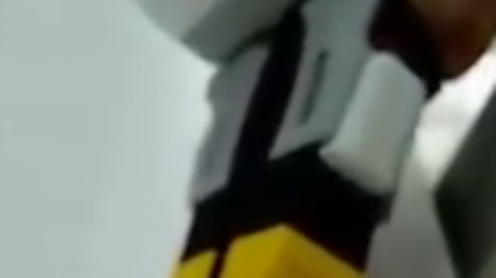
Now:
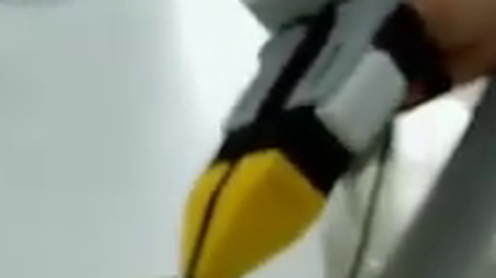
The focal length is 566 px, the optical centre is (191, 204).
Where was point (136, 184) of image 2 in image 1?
[169, 52]
